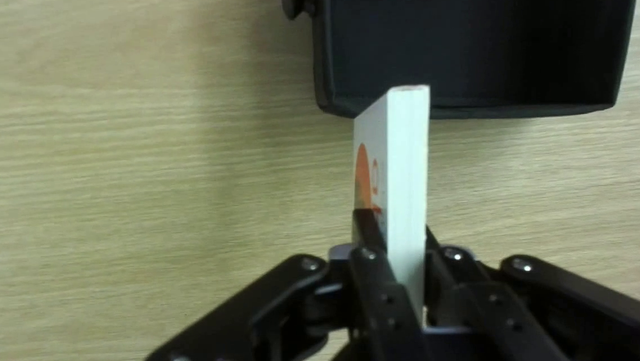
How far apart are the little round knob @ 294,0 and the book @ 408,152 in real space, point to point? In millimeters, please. 151 mm.
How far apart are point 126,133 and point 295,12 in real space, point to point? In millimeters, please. 140 mm.
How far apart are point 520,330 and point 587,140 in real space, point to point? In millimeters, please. 269 mm.
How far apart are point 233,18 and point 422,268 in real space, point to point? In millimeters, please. 212 mm.
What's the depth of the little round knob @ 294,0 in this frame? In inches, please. 9.3 in.
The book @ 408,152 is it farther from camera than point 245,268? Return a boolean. False
